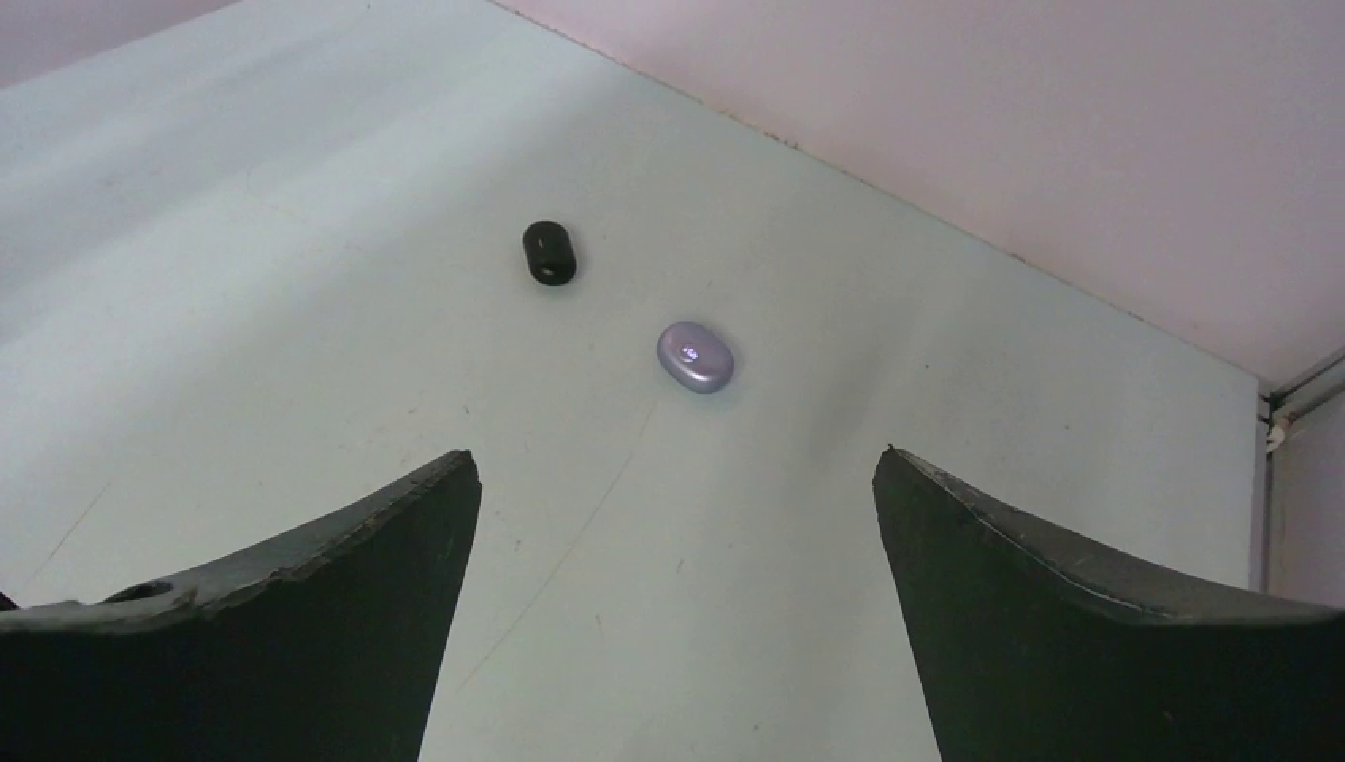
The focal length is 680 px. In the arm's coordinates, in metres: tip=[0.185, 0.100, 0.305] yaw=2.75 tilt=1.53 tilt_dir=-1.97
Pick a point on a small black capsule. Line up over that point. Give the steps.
Small black capsule: at (547, 250)
Going straight down, the gripper lands at: (601, 727)
Error right in the picture ≈ -0.069 m
Error up in the picture ≈ 0.348 m
Picture right, in the arm's axes = (cos(yaw), sin(yaw)) = (cos(2.75), sin(2.75)) = (-0.924, 0.382)
Picture up, in the arm's axes = (-sin(yaw), cos(yaw)) = (-0.382, -0.924)
Move = error right * picture right + error up * picture up = -0.069 * (-0.924, 0.382) + 0.348 * (-0.382, -0.924) = (-0.069, -0.348) m
Goal = tip + move = (0.185, 0.100) + (-0.069, -0.348) = (0.116, -0.248) m
Length of the move = sqrt((-0.069)^2 + (-0.348)^2) = 0.355 m
Already lined up (within 0.02 m)? 0.355 >= 0.02, so no
